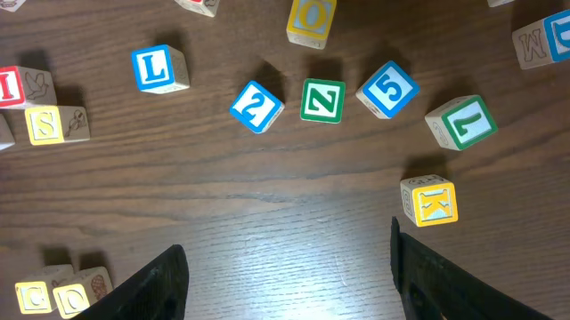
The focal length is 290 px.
Question: The plain yellow-faced cube at x=34, y=288 won't move. To reach it, does the yellow block at x=42, y=116 go up or down in the image? Return JSON.
Answer: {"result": "down"}

Question: Which side of the jaws is the plain yellow-faced cube at x=34, y=288 on in the picture, left or right? Return JSON.
Answer: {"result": "left"}

Question: If the yellow block at x=42, y=116 is moved to line up with the still gripper, must that move be to the right? Return JSON.
Answer: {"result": true}

